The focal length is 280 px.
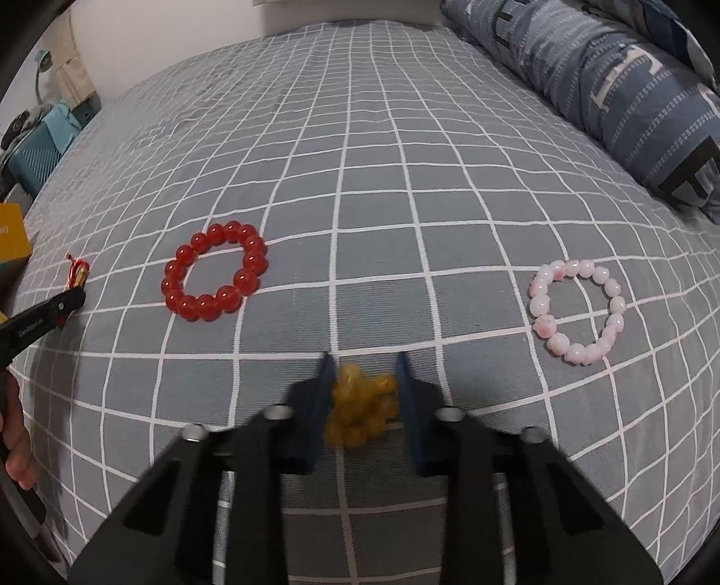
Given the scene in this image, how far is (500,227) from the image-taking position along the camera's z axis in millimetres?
162

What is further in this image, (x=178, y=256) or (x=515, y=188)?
(x=515, y=188)

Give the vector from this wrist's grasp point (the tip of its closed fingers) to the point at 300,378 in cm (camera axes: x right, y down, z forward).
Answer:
(-3.1, 0.2, -1.2)

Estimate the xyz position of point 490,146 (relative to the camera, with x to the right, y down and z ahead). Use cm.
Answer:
(12.1, -14.5, 22.7)

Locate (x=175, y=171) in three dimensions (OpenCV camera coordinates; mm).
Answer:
(-219, -138, 236)

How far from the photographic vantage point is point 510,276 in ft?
0.465

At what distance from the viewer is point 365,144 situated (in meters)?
0.229

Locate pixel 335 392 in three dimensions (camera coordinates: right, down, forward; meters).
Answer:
(-0.013, 0.041, 0.108)

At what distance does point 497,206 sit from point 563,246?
0.054 meters

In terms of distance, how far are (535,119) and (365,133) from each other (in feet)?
0.889

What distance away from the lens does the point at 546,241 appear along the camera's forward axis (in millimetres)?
154

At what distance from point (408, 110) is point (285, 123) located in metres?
0.148

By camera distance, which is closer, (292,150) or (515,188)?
(515,188)

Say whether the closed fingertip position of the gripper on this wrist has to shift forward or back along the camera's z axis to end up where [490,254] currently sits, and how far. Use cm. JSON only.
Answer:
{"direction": "forward", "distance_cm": 2.1}

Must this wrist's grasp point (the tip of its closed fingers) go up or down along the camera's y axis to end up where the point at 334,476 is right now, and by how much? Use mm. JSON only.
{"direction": "down", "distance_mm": 39}

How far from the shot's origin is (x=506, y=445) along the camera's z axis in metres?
0.063

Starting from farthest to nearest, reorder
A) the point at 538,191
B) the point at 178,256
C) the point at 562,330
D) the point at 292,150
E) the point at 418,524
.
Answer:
the point at 292,150
the point at 538,191
the point at 178,256
the point at 562,330
the point at 418,524

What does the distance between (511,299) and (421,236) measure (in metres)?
0.063

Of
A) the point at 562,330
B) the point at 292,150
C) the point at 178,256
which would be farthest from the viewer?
the point at 292,150

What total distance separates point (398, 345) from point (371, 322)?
1.7cm

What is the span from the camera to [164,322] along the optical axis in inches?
5.23

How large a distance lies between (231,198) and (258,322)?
0.120m

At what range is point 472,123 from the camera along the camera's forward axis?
10.28 inches

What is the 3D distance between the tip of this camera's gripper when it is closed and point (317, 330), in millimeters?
31

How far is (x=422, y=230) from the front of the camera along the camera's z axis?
162 mm

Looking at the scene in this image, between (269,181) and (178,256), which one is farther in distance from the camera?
(269,181)

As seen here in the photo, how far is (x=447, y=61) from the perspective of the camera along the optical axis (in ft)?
1.447
